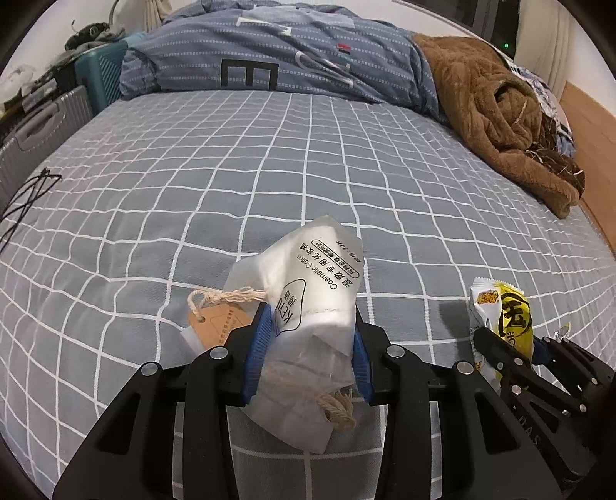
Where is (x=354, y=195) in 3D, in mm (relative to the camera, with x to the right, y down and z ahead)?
(51, -60, 242)

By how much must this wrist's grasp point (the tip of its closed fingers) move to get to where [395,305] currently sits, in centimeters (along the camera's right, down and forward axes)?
(6.6, 0.5, 3.3)

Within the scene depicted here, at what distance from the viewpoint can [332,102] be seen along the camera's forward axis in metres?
0.49

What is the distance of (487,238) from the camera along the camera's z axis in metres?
0.23

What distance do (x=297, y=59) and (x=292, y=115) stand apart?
0.24 meters

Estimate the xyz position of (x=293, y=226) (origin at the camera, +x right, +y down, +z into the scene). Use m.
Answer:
(-0.011, -0.022, 0.200)

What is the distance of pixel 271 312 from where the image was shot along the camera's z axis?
10.3 centimetres

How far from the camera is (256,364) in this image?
0.254 feet

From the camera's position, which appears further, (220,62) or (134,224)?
(220,62)

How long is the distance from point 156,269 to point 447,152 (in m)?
0.54

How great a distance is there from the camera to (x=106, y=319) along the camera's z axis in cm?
12.5

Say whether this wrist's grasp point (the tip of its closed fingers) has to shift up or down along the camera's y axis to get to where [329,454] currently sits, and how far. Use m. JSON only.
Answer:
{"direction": "down", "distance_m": 0.080}

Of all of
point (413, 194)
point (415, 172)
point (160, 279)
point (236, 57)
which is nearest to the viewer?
point (160, 279)

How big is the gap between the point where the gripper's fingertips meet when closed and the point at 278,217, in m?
0.10

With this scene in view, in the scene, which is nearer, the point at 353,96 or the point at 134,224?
the point at 134,224

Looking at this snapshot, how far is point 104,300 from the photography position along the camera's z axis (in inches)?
5.37

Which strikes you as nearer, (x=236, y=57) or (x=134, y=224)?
(x=134, y=224)

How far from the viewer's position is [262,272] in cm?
10.9

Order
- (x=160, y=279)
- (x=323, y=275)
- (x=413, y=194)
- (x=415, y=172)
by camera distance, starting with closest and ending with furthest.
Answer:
(x=323, y=275)
(x=160, y=279)
(x=413, y=194)
(x=415, y=172)

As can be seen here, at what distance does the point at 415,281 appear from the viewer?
181 millimetres

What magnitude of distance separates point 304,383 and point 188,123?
445 millimetres

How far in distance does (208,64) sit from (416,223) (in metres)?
0.63

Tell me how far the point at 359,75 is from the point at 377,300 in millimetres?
604

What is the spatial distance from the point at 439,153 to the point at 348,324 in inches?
17.80

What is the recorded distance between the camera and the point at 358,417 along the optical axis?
0.379 ft

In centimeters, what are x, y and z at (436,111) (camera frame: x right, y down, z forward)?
(38.5, -41.7, 52.8)

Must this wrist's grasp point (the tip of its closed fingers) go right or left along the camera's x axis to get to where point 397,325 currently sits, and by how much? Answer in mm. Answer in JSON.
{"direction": "right", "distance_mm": 66}
